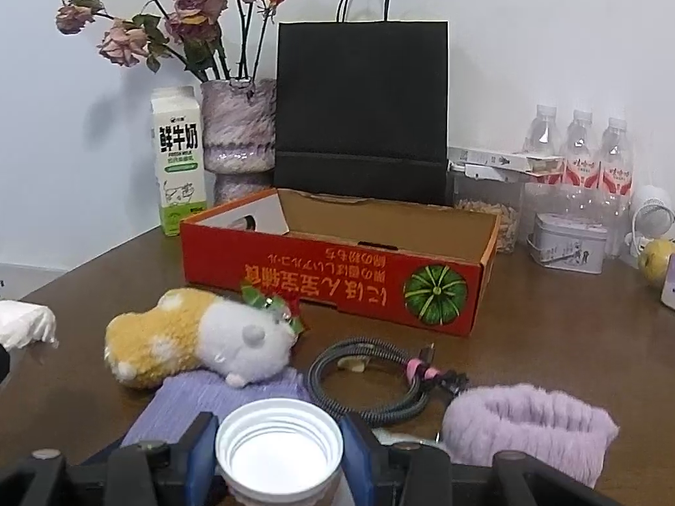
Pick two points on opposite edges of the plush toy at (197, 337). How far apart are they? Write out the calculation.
Real size: about 13.9 cm
Endpoints: (106, 338), (296, 337)
Apparent size = sqrt((296 - 106)^2 + (338 - 337)^2) = 190 px
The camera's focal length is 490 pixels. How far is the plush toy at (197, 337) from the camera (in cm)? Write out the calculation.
Depth = focal length * real size / apparent size = 490 * 13.9 / 190 = 35.8 cm
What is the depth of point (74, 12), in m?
0.621
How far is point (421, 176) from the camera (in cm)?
63.9
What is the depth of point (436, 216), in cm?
61.1
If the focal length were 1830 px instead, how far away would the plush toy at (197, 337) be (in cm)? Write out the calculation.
Depth = focal length * real size / apparent size = 1830 * 13.9 / 190 = 133.9 cm
